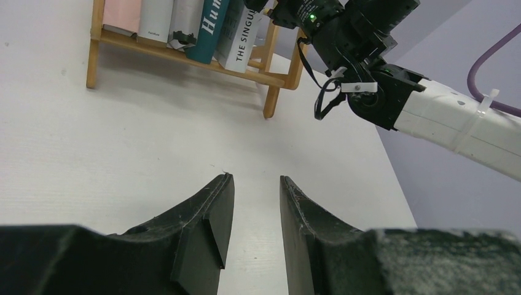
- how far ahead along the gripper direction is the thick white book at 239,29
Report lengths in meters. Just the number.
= 0.332
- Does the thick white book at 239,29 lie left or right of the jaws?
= left
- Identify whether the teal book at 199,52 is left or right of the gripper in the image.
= left
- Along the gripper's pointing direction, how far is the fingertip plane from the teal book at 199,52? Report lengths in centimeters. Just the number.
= 29.7
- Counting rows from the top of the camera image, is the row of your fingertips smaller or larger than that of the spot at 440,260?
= smaller
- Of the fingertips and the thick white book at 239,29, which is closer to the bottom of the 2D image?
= the fingertips
